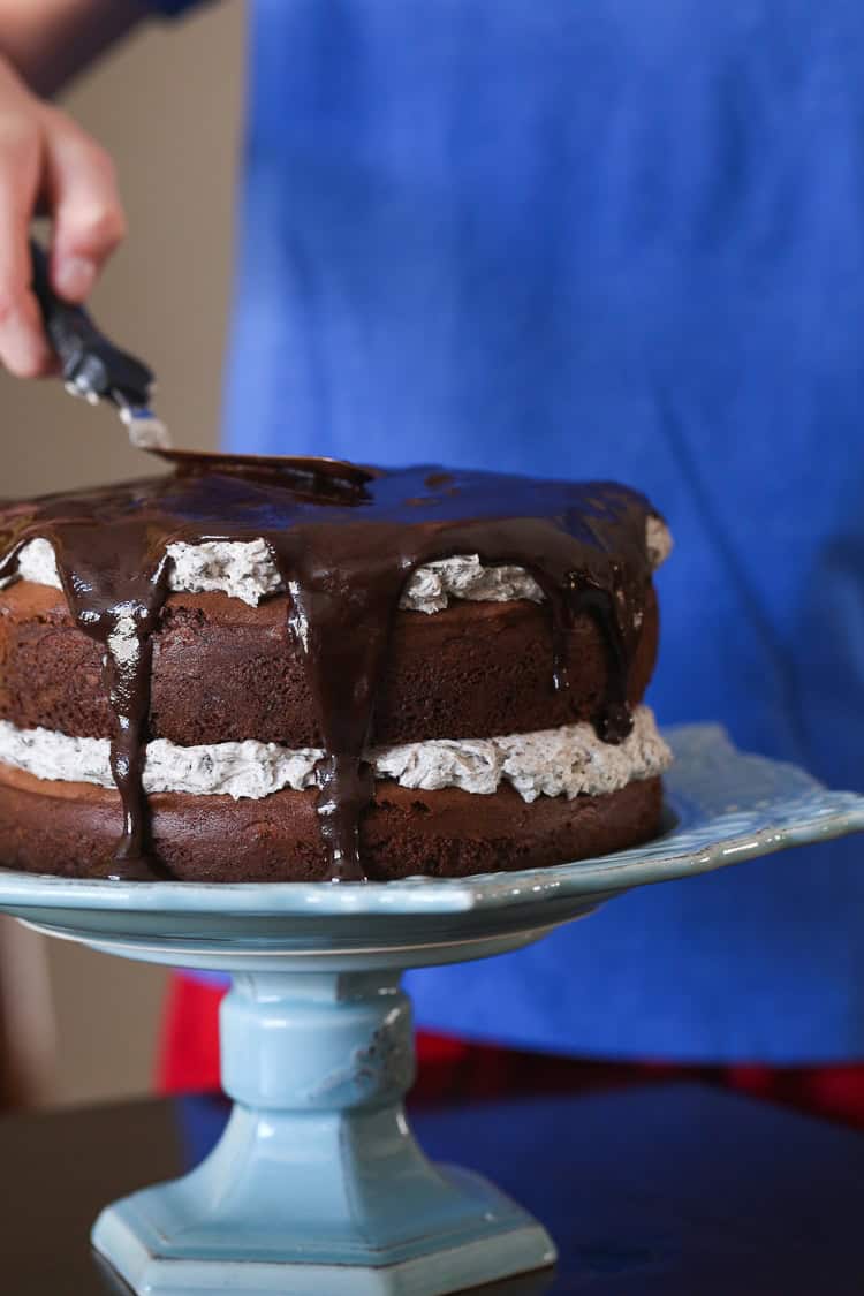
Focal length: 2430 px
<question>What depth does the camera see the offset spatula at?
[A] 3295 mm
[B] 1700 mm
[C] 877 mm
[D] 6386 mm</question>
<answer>[C]</answer>
